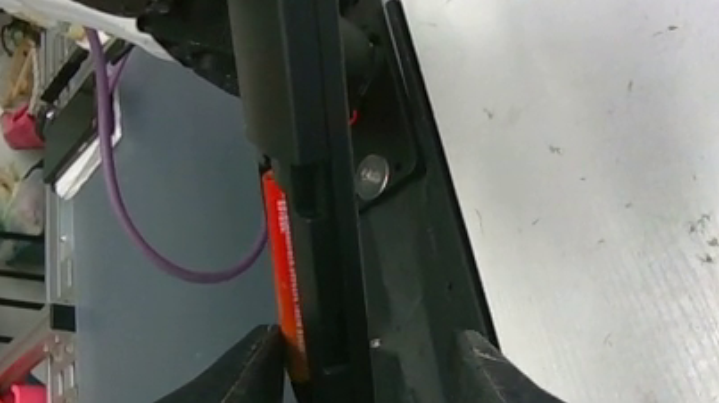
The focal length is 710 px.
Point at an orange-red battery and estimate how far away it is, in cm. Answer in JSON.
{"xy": [280, 246], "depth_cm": 12.5}
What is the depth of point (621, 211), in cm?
33.5
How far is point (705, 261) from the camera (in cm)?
30.3
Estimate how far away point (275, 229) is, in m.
0.126
